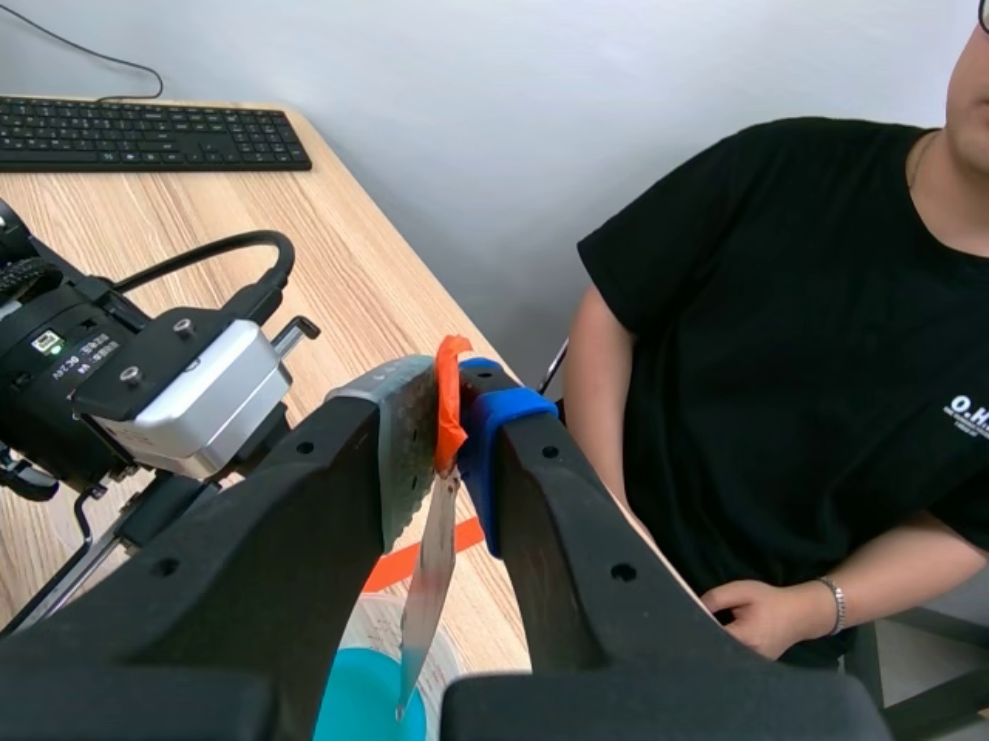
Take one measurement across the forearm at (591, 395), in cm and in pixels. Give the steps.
True span ≈ 7.5 cm
Edges: (565, 395), (627, 397)
Span in pixels = √((627 - 565)² + (397 - 395)²) = 62 px
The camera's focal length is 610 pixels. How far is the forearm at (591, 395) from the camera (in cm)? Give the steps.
Distance = focal length · true span / span in pixels = 610 · 7.5 / 62 = 73.8 cm
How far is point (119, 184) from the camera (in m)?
0.60
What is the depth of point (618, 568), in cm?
6.6
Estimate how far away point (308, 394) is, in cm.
50.0
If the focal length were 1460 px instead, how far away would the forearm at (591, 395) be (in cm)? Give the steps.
Distance = focal length · true span / span in pixels = 1460 · 7.5 / 62 = 176.6 cm
